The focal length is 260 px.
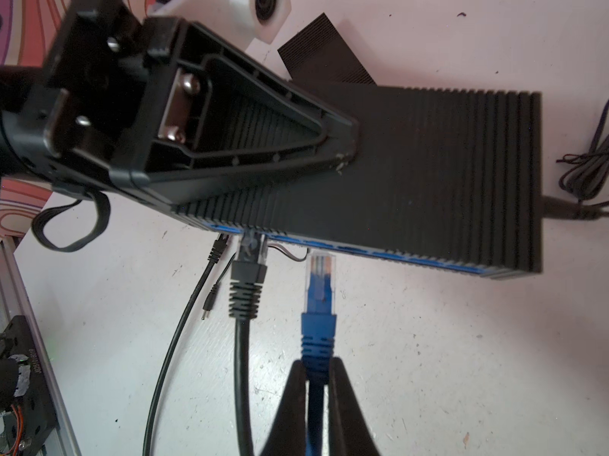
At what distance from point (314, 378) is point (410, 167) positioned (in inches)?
3.18

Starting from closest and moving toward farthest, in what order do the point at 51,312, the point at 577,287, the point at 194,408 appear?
the point at 577,287, the point at 194,408, the point at 51,312

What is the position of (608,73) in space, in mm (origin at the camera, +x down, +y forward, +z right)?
(-110, 184, 230)

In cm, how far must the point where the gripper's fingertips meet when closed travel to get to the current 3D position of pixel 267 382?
16.4

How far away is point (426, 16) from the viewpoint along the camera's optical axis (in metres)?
0.263

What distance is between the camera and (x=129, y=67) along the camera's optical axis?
0.101 metres

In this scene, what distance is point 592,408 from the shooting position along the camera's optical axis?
0.476ft

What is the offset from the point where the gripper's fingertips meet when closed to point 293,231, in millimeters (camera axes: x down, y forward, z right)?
(-49, 6, -7)

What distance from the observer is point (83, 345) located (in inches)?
13.86

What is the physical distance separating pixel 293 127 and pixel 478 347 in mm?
187

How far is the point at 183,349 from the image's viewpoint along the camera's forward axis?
0.282m

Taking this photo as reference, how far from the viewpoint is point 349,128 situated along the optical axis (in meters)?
0.099

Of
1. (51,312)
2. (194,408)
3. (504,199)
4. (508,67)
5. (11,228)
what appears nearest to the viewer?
(504,199)

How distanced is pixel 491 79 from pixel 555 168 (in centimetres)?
9.1

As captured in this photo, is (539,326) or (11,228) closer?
(539,326)

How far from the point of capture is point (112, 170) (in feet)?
0.304

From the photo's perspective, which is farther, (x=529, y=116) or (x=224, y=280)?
(x=224, y=280)

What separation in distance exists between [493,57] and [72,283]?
591mm

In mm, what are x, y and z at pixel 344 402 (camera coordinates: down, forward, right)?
(45, 70, 11)

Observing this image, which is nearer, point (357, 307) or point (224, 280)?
point (357, 307)

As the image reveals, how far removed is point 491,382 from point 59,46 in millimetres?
270

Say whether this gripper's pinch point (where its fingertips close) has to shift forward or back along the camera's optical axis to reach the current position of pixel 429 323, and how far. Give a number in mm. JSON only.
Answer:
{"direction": "forward", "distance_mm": 97}

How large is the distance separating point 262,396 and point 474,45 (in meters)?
0.362

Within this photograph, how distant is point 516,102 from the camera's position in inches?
3.68

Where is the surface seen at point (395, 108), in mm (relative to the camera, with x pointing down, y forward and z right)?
(-46, 103, 37)

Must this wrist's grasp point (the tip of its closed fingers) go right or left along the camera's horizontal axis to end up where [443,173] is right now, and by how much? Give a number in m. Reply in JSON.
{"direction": "right", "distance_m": 0.049}

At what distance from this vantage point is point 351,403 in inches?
2.77
